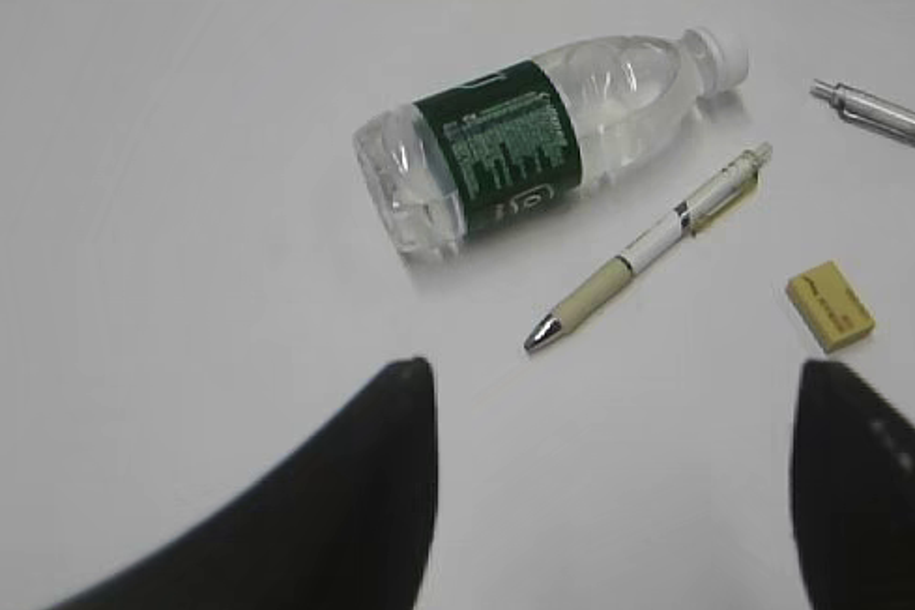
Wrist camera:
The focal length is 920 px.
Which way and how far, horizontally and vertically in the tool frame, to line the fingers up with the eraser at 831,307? Right 9.3 cm and down 10.7 cm
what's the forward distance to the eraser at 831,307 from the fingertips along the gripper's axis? ~23.0 cm
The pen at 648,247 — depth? ~38.9 cm
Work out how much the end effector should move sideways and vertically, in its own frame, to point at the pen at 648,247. Right 2.0 cm and down 9.1 cm
